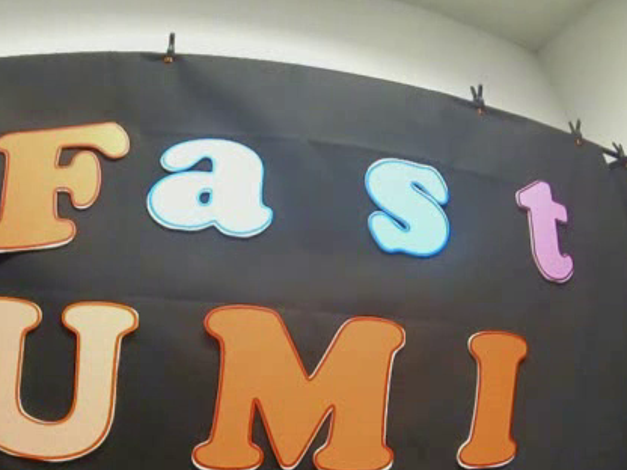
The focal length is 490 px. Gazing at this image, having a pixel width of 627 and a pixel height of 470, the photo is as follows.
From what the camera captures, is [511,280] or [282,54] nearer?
[511,280]

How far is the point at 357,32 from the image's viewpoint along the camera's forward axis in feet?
4.957

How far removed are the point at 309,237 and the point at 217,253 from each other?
159 millimetres

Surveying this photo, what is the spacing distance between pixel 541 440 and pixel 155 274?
810mm

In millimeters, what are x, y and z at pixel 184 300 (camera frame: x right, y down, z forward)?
(-200, 115, 723)

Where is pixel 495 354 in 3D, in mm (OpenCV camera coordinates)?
(350, 224, 833)

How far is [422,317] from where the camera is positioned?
0.813 metres

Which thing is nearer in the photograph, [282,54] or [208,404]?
[208,404]

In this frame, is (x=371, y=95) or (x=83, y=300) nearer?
(x=83, y=300)

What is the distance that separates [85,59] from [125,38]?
1.597 feet

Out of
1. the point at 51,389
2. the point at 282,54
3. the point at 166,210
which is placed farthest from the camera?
the point at 282,54

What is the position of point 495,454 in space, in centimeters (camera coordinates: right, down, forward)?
(37.0, 42.1, 77.4)

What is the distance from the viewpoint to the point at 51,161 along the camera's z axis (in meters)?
0.772

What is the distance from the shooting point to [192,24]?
1.377 m

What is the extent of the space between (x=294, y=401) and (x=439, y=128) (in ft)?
2.324

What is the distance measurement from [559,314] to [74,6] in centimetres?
172.0

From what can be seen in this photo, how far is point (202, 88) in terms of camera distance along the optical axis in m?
0.920

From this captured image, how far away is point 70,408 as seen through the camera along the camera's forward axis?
0.612m

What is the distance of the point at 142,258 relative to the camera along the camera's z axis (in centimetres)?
73.7

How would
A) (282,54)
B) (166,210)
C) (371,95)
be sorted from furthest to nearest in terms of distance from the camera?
(282,54)
(371,95)
(166,210)

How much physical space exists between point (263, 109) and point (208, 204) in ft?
0.881

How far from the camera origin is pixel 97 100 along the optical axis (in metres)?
0.854

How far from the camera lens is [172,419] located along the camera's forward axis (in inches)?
25.41
